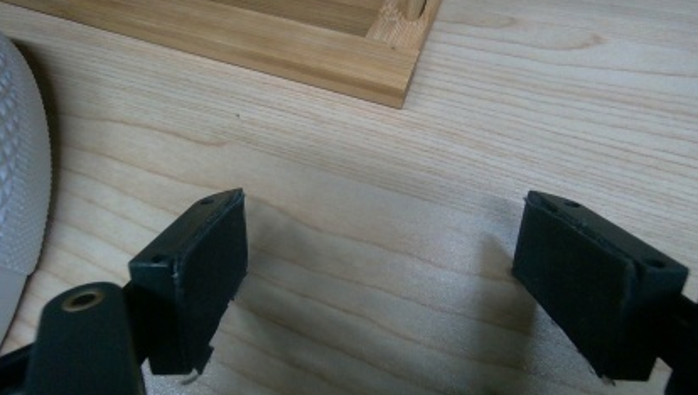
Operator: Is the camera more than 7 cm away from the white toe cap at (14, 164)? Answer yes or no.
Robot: yes
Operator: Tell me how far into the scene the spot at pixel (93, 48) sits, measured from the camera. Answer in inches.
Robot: 5.6 in
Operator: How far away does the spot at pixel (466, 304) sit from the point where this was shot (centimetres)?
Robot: 9.8 cm
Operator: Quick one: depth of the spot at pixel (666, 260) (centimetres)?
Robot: 6.0 cm
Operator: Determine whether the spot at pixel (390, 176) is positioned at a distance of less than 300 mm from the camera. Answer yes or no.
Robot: yes
